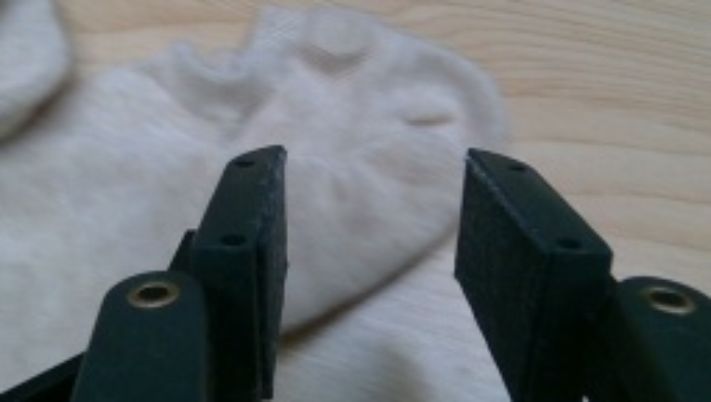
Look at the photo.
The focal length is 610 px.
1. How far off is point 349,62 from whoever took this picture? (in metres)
0.16 metres
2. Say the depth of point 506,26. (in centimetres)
19 centimetres
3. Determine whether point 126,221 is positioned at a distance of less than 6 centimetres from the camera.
no
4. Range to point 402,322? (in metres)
0.13 metres
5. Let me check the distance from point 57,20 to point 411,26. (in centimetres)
10 centimetres
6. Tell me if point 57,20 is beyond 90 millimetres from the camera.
yes
